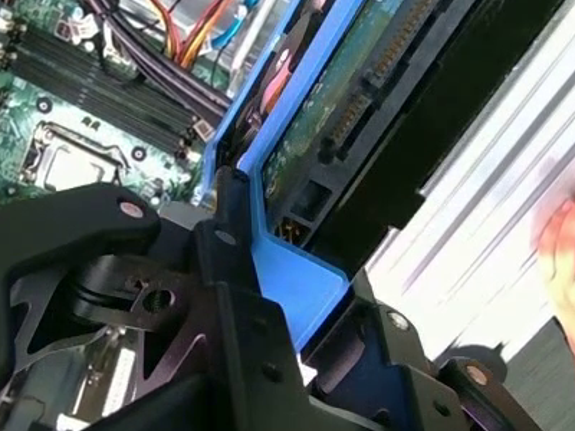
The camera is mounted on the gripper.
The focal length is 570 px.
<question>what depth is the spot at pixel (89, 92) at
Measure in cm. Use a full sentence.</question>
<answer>In this image, the depth of the spot at pixel (89, 92) is roughly 39 cm.</answer>
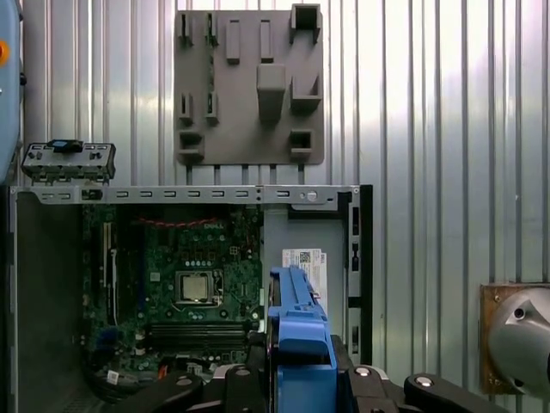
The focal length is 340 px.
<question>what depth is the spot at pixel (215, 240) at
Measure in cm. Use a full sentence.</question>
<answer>In this image, the depth of the spot at pixel (215, 240) is roughly 46 cm.</answer>
